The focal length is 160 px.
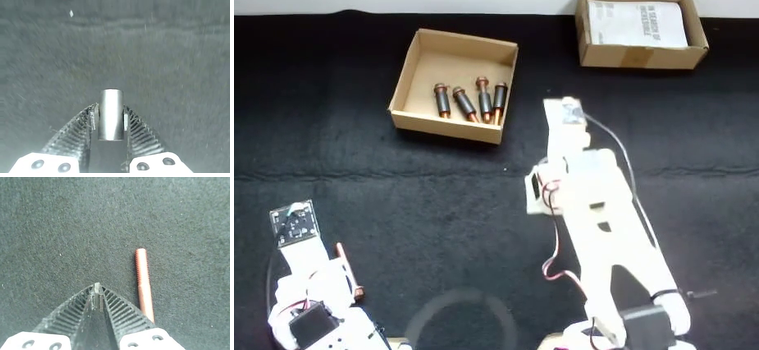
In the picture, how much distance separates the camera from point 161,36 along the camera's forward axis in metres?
0.16

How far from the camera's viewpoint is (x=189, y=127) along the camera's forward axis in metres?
0.18

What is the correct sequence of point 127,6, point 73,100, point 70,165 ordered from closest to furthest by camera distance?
point 70,165, point 127,6, point 73,100

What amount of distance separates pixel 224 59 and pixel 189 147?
102 mm

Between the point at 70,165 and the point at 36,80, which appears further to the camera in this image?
the point at 36,80

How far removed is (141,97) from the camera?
17.5 cm

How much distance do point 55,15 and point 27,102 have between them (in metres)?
0.10

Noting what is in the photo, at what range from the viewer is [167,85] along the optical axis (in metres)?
0.17

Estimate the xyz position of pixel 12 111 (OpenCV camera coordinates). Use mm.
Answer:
(-117, 32, 190)

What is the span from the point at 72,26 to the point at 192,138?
17.6 centimetres

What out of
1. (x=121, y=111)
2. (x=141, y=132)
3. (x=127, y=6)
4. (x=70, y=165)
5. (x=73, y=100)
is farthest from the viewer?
(x=73, y=100)

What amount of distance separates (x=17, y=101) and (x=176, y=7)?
0.633 ft

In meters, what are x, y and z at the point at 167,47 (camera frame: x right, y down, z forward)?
(0.052, -0.036, 0.159)

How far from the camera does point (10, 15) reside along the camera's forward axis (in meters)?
0.16

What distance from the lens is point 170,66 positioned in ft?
0.54

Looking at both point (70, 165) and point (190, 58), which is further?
point (190, 58)

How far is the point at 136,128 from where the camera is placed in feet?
0.34

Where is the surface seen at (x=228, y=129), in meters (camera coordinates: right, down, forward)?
(0.126, 0.050, 0.178)

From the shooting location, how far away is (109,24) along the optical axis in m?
0.16

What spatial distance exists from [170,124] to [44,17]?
0.562 ft

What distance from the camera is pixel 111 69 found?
0.17 meters

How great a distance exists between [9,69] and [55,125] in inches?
3.12

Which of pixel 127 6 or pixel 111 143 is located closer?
pixel 127 6
